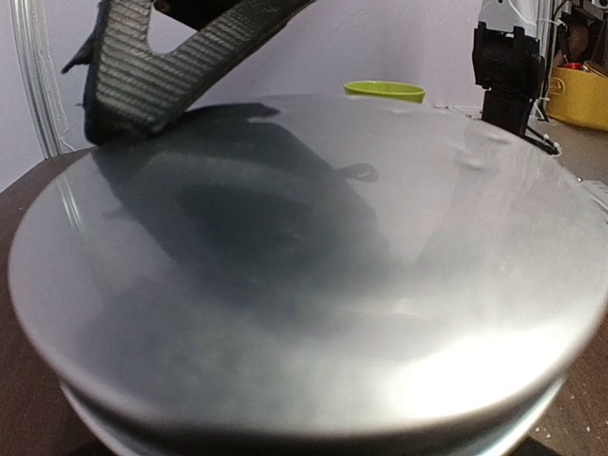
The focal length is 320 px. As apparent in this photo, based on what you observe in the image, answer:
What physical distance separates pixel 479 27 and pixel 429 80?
0.801 ft

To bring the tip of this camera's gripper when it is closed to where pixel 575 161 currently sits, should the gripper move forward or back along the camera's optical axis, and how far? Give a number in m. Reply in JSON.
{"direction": "forward", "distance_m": 0.237}

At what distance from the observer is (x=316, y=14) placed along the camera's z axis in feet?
1.455

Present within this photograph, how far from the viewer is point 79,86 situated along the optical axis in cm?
44.9

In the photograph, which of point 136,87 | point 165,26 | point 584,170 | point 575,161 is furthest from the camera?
point 165,26

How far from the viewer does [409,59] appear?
19.67 inches

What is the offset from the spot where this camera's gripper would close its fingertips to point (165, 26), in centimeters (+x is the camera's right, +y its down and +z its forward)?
(-24.9, -41.1, 32.9)

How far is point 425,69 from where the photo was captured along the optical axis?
512 millimetres

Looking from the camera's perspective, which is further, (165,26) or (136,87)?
(165,26)

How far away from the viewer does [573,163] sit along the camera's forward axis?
0.318 meters

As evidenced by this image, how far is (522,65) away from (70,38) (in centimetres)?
71.2

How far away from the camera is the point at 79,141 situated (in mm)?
508

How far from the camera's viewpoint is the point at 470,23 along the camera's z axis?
0.464 m

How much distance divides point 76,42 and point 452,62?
0.708 metres

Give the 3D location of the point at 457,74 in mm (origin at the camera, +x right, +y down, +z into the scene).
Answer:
(281, -315, 520)

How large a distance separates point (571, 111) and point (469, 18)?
294 mm

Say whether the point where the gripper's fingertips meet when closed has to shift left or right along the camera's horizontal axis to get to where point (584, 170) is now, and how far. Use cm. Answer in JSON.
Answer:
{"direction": "right", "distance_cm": 35.2}

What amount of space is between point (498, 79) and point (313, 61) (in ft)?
1.014

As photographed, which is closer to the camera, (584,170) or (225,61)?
(225,61)

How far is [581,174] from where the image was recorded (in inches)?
11.48

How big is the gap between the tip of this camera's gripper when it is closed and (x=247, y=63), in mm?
530

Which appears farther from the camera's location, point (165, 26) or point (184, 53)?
point (165, 26)

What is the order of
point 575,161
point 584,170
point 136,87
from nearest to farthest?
point 136,87, point 584,170, point 575,161

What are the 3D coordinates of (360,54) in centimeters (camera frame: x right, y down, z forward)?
(8.4, -31.7, 48.9)

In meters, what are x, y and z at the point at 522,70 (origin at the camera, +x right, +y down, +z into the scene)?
(0.235, -0.186, 0.271)

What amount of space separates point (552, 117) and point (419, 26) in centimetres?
37.2

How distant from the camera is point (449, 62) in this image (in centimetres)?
50.6
